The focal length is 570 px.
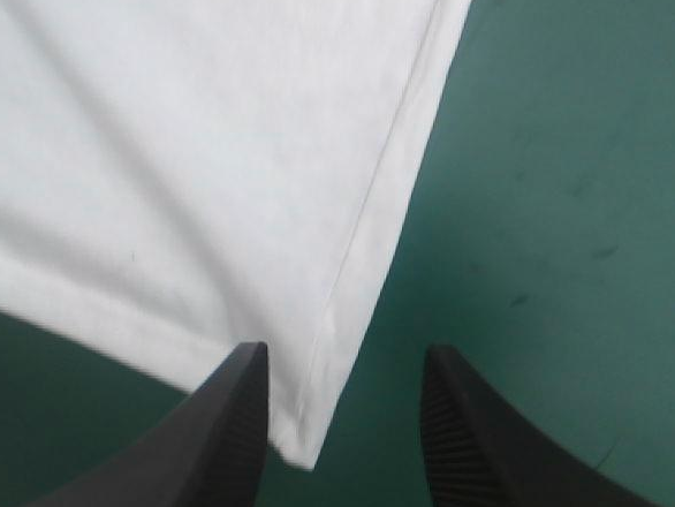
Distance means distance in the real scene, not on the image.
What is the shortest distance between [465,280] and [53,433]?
0.166 m

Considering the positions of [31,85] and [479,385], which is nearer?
[479,385]

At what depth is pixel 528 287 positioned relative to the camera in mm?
202

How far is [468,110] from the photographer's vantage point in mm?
199

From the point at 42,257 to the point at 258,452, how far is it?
147mm

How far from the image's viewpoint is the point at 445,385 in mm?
100

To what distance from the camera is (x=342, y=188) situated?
20.0 cm

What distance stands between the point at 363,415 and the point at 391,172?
0.297 feet

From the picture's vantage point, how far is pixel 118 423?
0.218 metres

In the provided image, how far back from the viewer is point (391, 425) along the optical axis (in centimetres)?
21.2

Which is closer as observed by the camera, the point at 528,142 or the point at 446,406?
the point at 446,406

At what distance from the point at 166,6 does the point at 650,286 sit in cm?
19.6

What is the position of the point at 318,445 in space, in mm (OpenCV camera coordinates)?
(-7, 70, 211)

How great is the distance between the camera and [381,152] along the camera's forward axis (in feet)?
0.634

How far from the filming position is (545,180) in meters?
0.198

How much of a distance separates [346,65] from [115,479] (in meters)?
0.155

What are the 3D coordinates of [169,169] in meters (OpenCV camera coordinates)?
(-0.061, -0.030, 0.206)

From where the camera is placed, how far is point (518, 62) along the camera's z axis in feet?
0.639

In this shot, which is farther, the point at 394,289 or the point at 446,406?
the point at 394,289

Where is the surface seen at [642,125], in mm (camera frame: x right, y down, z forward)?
(103, -43, 192)
